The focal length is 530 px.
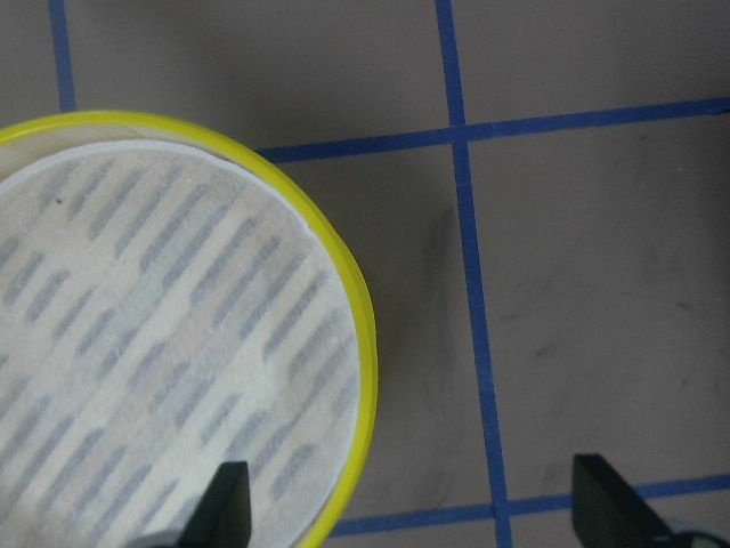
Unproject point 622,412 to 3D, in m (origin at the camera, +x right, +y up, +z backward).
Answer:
(0.157, -0.089, -0.330)

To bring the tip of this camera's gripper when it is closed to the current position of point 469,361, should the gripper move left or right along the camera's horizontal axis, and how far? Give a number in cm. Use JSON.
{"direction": "right", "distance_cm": 5.0}

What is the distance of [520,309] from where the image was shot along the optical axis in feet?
1.081

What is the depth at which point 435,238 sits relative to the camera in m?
0.329

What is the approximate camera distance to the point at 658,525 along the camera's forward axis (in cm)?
11.0

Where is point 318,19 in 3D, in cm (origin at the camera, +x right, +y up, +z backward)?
(-3.3, 15.7, -32.9)

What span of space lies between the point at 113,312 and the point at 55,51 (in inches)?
7.68

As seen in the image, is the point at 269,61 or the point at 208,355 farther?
the point at 269,61

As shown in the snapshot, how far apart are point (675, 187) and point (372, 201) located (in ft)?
0.628

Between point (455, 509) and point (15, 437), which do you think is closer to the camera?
point (15, 437)

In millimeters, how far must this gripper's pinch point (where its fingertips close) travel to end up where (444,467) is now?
184

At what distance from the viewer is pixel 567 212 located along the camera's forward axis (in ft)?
1.083

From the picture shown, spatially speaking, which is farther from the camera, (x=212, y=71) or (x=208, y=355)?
(x=212, y=71)

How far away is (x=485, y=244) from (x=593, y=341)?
0.299 feet

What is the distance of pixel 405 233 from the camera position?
0.329 metres

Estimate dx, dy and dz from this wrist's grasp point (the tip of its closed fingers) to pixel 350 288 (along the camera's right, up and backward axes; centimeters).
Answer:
(-1.9, 5.3, -4.7)

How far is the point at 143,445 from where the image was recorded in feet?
0.791

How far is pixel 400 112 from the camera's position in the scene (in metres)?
0.330

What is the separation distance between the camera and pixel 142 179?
241 mm

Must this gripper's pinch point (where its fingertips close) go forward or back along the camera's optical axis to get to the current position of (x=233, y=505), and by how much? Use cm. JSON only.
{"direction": "back", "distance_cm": 3.2}

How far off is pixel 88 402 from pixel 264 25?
0.785 feet

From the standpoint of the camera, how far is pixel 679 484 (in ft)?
1.083

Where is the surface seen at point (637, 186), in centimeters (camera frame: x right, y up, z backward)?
(16.7, 5.3, -33.1)

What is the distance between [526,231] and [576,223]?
3.2 centimetres

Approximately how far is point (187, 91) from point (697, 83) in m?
0.321
